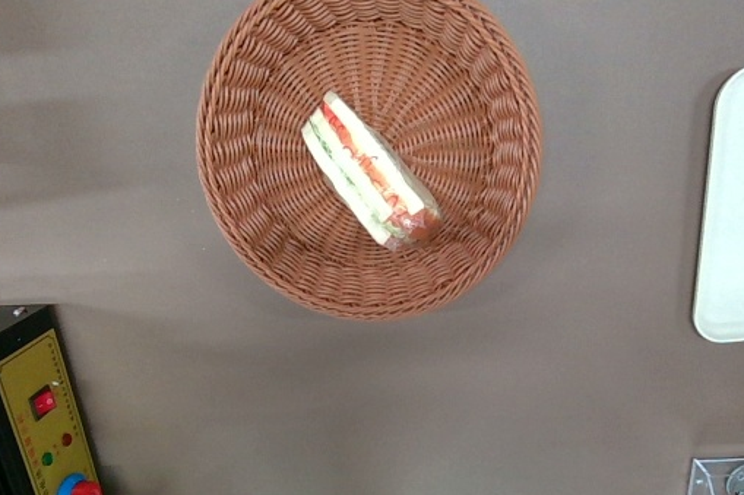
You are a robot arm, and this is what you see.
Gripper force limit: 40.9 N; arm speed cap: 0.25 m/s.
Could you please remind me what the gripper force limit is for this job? 40.9 N
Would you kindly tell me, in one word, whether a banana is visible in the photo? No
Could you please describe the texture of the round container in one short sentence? It has a woven, wicker-like texture with strands radiating out from the centre.
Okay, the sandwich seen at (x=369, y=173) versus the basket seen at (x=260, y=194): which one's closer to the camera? the sandwich
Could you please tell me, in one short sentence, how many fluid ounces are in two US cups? There are 16 US fluid ounces in two US cups.
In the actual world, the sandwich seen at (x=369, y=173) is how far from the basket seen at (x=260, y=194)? approximately 13.8 cm
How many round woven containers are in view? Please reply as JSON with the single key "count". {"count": 1}
